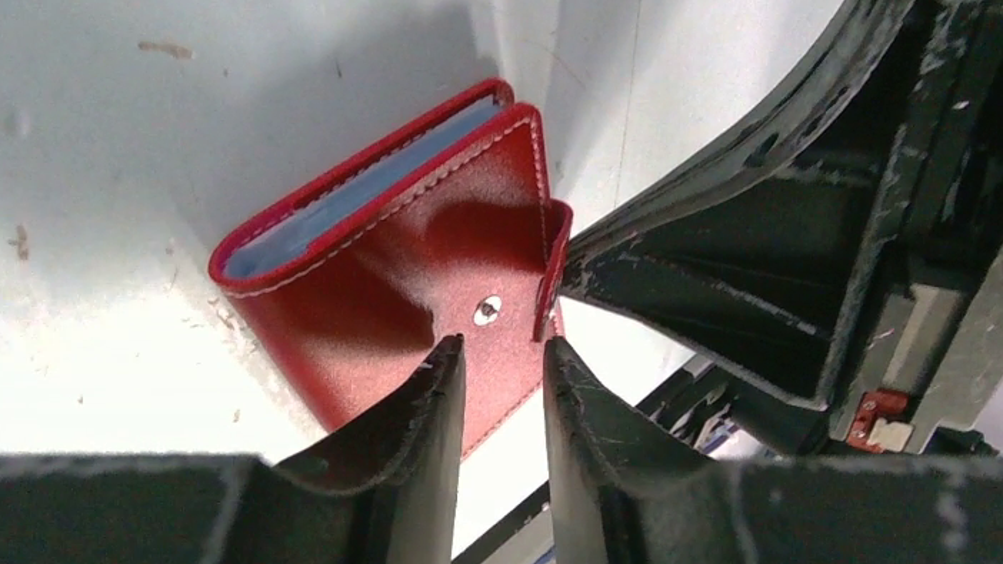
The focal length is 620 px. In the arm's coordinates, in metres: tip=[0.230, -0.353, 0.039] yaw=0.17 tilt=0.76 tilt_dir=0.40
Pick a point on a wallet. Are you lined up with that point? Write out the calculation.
Wallet: at (402, 256)
Spot straight below the gripper: (459, 315)
Offset right in the picture ≈ -0.014 m
Offset up in the picture ≈ 0.027 m
Picture right, in the arm's axes = (cos(yaw), sin(yaw)) = (cos(0.17), sin(0.17)) = (0.986, 0.169)
Picture up, in the arm's axes = (-sin(yaw), cos(yaw)) = (-0.169, 0.986)
Move = offset right × picture right + offset up × picture up = -0.014 × (0.986, 0.169) + 0.027 × (-0.169, 0.986) = (-0.018, 0.024) m
Goal = tip + move = (0.230, -0.353) + (-0.018, 0.024) = (0.212, -0.329) m
Length of the move = √((-0.018)² + 0.024²) = 0.030 m
Lined up (within 0.02 m)? 0.030 ≥ 0.02, so no
